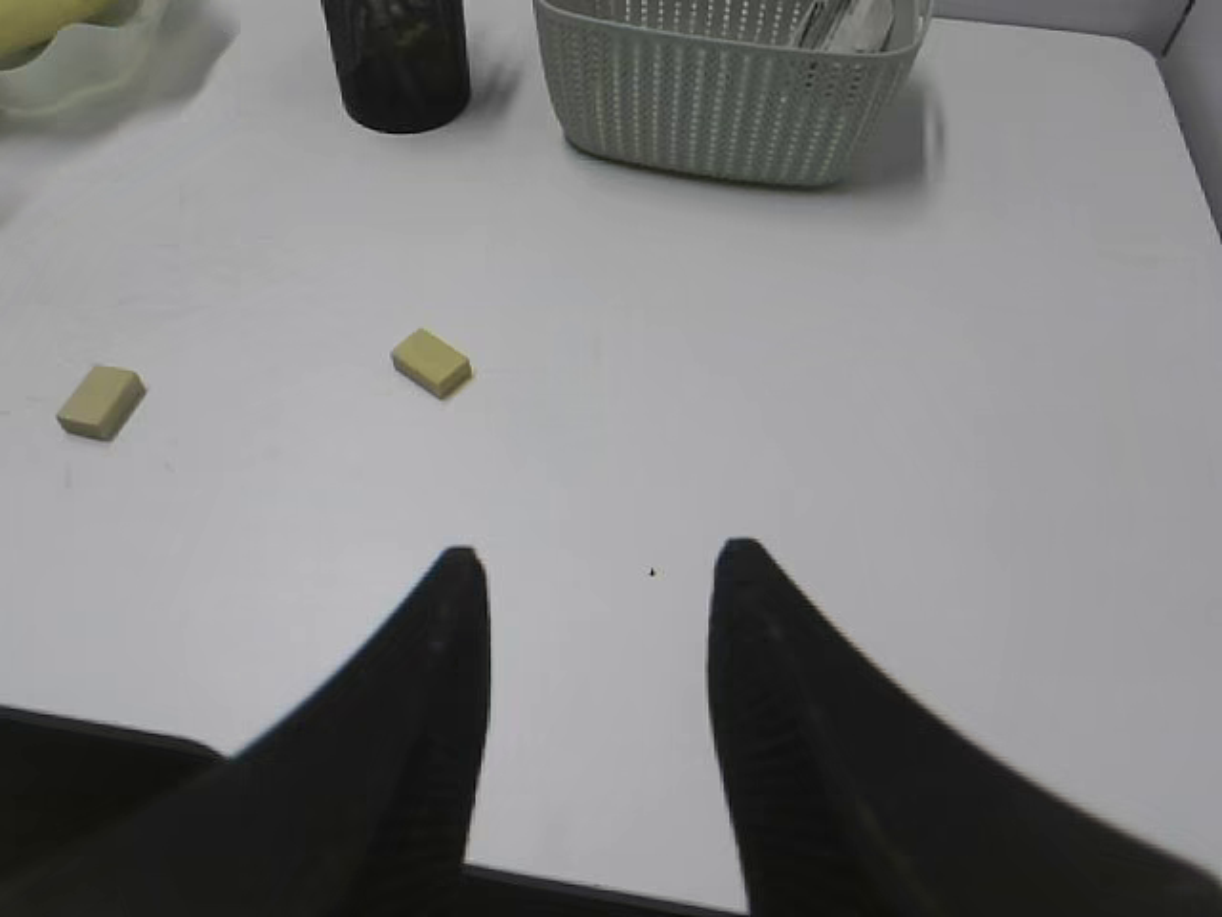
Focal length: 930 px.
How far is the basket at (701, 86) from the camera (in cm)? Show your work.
Real size ≈ 17.4 cm
Edge pixels: (550, 93), (894, 93)
Size in the image = 894 - 550 = 344 px
Distance from the camera = focal length × real size / size in the image = 930 × 17.4 / 344 = 47.0 cm
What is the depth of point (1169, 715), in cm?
33.4
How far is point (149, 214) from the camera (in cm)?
48.6
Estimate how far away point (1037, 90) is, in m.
0.57
